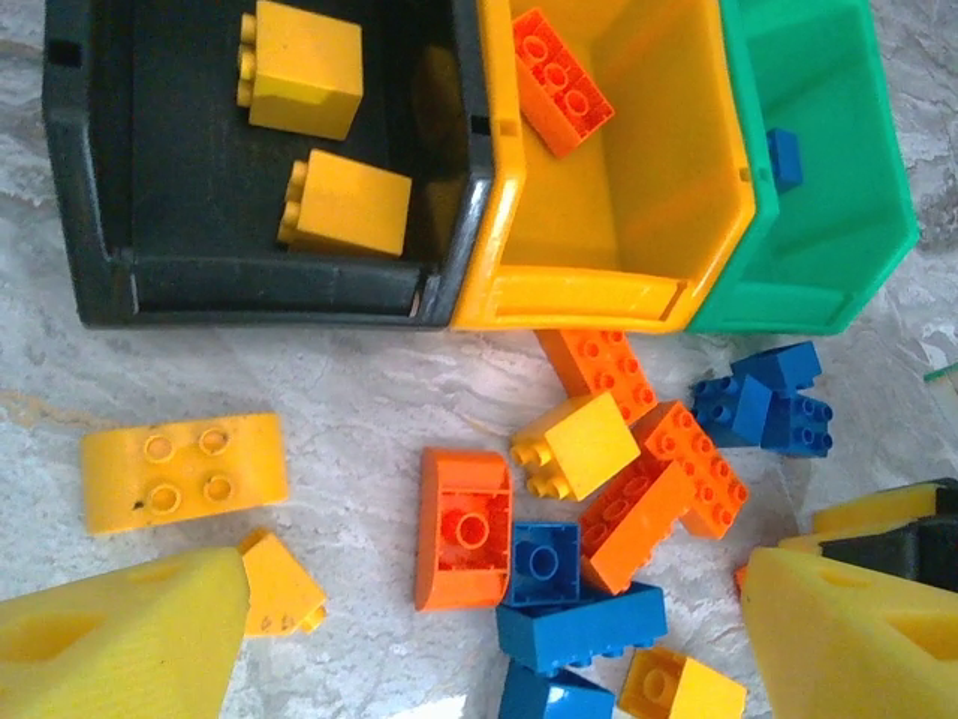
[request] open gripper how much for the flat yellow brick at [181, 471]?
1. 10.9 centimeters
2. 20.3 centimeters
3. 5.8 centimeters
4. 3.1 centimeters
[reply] 4. 3.1 centimeters
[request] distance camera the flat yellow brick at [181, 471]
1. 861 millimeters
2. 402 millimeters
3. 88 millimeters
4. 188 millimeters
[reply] 4. 188 millimeters
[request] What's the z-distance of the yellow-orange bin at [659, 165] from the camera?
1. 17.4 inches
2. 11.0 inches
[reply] 2. 11.0 inches
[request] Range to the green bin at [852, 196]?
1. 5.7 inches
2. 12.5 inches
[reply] 2. 12.5 inches
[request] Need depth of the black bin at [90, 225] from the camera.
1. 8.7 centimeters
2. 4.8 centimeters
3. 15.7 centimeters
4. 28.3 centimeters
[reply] 3. 15.7 centimeters
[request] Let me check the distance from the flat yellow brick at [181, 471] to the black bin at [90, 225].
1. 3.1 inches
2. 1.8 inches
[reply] 1. 3.1 inches
